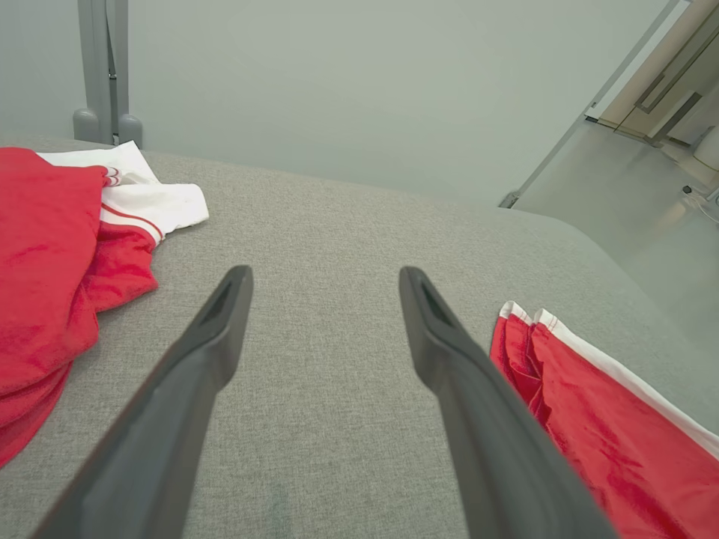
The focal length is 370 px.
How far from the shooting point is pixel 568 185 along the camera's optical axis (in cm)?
225.0

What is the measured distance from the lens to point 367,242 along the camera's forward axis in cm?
36.8

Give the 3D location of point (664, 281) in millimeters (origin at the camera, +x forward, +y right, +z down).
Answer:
(1838, 1420, 56)

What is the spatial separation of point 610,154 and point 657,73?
34.23 inches

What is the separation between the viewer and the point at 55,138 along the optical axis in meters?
0.33

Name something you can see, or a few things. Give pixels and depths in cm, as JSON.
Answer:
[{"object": "grey post", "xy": [104, 68], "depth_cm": 49.7}, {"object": "plain pale wall", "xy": [321, 75], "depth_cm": 62.7}]

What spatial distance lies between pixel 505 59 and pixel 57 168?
30.17 inches

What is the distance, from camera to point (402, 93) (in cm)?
70.1

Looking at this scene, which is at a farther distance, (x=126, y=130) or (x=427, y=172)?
(x=427, y=172)

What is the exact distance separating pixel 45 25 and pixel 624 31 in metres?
1.01

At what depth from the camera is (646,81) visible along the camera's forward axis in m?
3.13

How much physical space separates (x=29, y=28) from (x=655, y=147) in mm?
4611

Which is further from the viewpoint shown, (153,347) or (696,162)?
(696,162)

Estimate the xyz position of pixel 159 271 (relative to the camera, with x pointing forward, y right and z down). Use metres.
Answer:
(0.246, -0.144, 0.001)

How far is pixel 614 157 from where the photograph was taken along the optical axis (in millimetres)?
2949

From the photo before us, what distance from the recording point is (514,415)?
0.07 metres

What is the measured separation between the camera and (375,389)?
25.8 centimetres

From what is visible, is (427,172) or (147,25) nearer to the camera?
(147,25)
